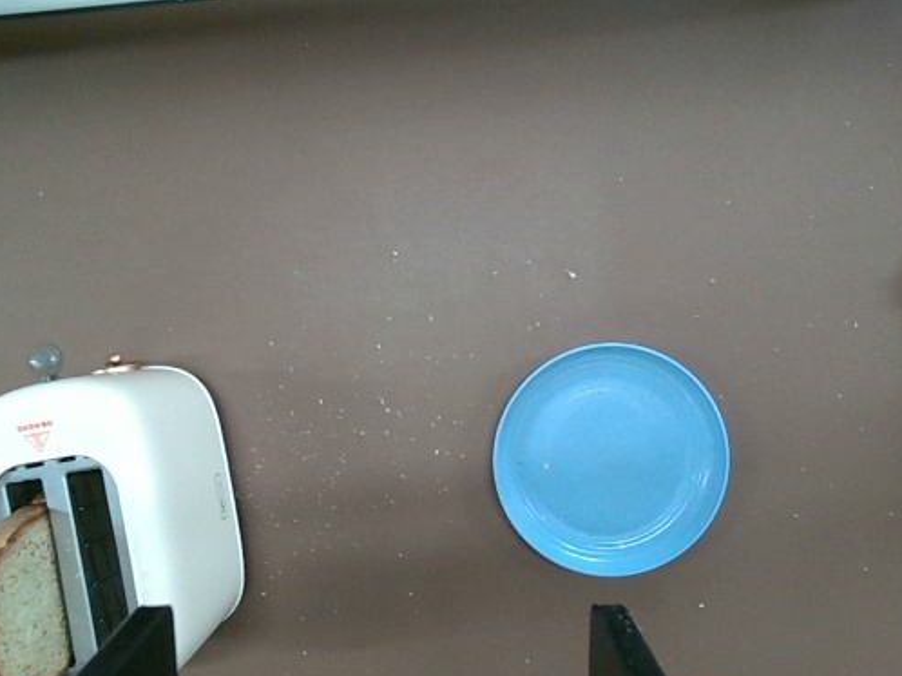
If the toaster were pushed directly away from the centre of the photo, which way would it move in the image, left or right?
Answer:
Left.
Moving the toaster which way, left or right, would make it less off-centre in the picture?
Answer:
Right.
